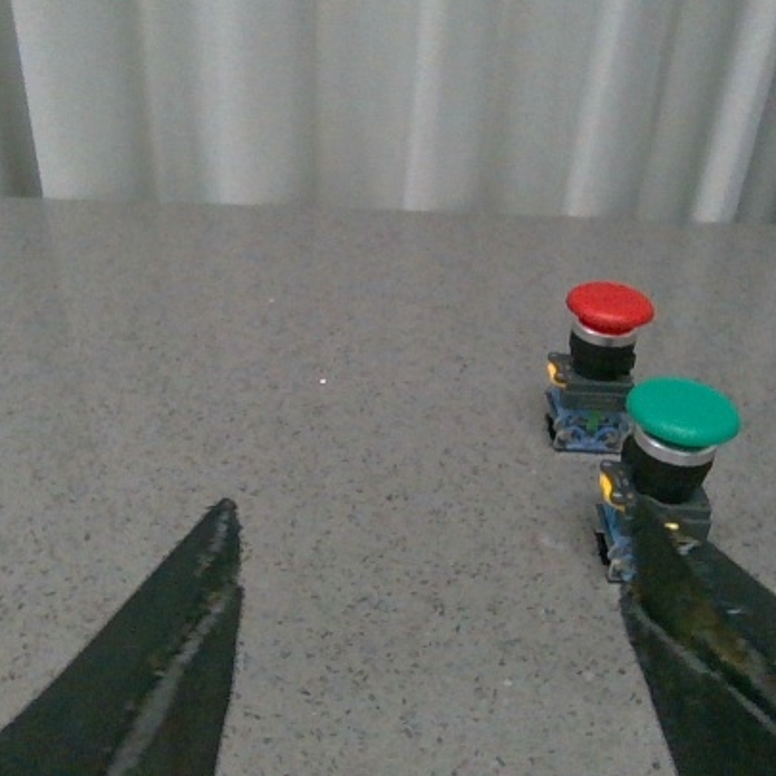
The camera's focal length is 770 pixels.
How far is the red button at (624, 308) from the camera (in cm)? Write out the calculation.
True size ≈ 3.6 cm
Edges: (570, 308), (654, 308)
Size in the image = 654 - 570 = 84 px
Distance = focal length × true size / size in the image = 770 × 3.6 / 84 = 33.0 cm
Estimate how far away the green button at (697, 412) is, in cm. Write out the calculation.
True size ≈ 3.6 cm
Edges: (629, 412), (736, 412)
Size in the image = 736 - 629 = 107 px
Distance = focal length × true size / size in the image = 770 × 3.6 / 107 = 25.9 cm
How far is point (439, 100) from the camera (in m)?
0.627
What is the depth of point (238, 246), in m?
0.600
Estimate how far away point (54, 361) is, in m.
0.436
